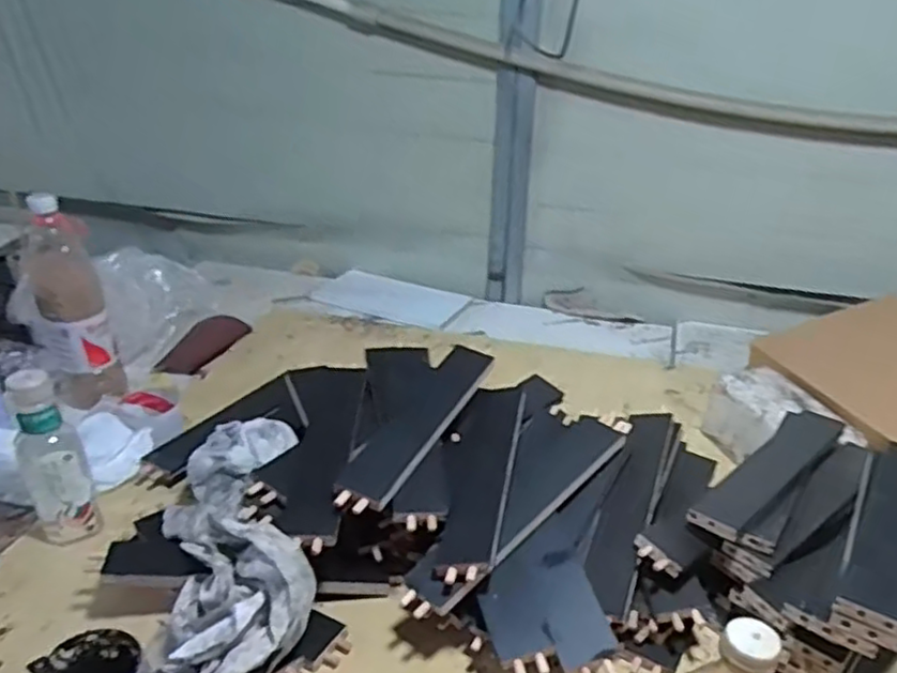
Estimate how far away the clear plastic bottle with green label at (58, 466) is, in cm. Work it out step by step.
Edge pixels: (21, 370), (79, 540)
Actual span ~ 19.0 cm
Span in pixels = sqrt((79 - 21)**2 + (540 - 370)**2) = 180 px
Focal length ~ 740 px
Depth = focal length * actual span / span in pixels = 740 * 19.0 / 180 = 78.1 cm
